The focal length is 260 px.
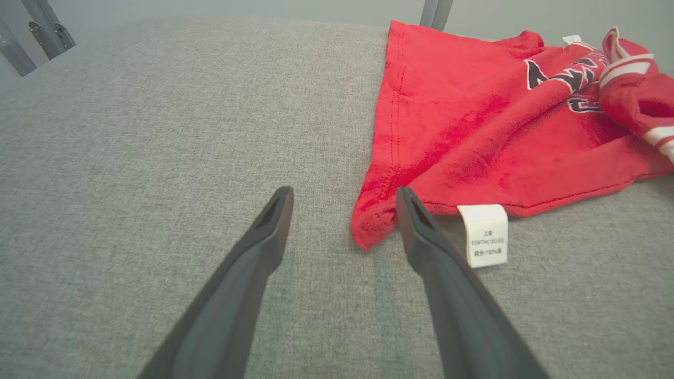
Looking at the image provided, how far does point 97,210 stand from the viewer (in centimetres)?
13.9

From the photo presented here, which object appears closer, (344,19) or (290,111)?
(290,111)

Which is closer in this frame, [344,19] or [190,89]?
[190,89]

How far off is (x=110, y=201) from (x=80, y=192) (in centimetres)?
2.3

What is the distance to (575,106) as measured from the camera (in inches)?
8.52

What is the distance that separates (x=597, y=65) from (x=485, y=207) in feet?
0.74

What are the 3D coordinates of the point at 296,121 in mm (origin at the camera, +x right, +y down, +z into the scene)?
(-30, -44, 191)

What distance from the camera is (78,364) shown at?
101 mm

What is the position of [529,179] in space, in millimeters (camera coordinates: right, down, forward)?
(122, 0, 159)

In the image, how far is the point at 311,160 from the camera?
16.8 cm

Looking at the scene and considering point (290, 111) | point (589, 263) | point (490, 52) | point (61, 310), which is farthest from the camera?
point (490, 52)

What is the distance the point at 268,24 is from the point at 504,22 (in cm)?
63.3

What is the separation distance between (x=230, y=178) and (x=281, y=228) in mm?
88

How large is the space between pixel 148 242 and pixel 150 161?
0.191 ft

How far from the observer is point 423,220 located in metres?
0.09

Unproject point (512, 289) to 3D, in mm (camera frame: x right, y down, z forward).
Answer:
(89, 56, 127)

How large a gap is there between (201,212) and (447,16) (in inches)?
29.24

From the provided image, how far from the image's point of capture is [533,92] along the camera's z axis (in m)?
0.20

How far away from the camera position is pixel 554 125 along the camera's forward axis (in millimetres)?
203

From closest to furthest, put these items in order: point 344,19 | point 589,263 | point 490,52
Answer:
1. point 589,263
2. point 490,52
3. point 344,19

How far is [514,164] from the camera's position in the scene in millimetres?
171

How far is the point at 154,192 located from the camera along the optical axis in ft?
0.48

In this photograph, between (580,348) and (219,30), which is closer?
(580,348)
